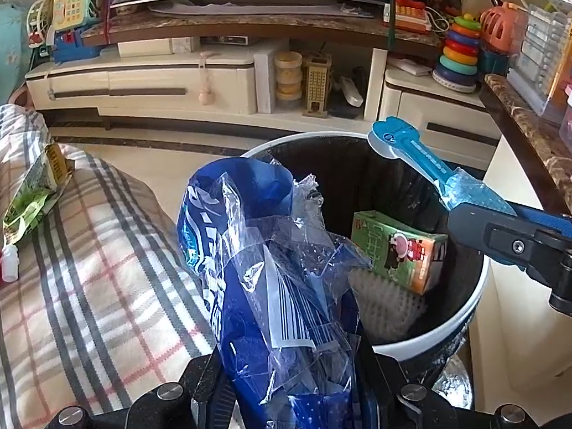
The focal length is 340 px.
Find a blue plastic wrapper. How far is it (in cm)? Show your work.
Location: (268, 264)
Endpoints: (218, 346), (353, 299)
Size in pixels = √((353 − 218)² + (346 − 299)²) = 143 px
Real size ≈ 3.9 cm
Depth = focal length × real size / size in pixels = 340 × 3.9 / 143 = 9.3 cm
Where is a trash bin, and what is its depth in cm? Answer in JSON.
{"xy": [354, 176], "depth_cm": 30.7}
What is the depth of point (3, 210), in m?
0.26
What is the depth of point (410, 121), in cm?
96.4
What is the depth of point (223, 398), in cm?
8.2
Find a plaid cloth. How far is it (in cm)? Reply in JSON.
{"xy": [102, 319], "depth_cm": 19.3}
